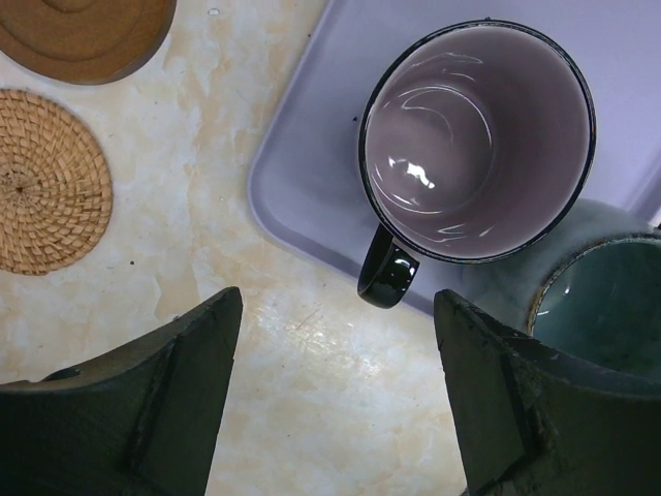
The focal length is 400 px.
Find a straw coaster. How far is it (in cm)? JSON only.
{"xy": [46, 181], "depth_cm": 23.2}
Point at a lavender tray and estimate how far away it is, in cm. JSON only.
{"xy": [311, 176], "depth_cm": 23.5}
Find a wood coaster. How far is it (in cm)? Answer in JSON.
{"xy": [88, 35], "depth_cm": 21.2}
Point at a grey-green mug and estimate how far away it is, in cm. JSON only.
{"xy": [609, 311], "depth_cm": 21.9}
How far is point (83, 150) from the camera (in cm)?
22.8
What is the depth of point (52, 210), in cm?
23.5
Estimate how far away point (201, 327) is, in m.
0.110
